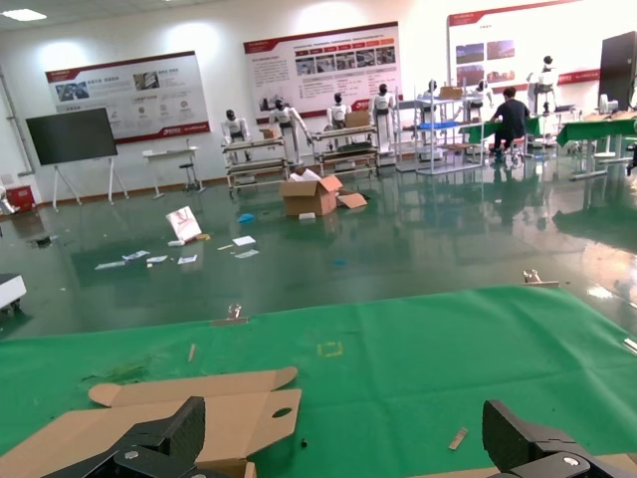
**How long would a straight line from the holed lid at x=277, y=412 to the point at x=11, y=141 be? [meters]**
about 7.333 m

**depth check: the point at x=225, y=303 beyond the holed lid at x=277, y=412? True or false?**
true

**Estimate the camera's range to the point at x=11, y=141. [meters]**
about 5.865 m

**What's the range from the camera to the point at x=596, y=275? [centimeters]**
about 259.4 cm

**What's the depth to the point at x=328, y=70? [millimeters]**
about 6327 mm

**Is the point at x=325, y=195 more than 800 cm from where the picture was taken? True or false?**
false

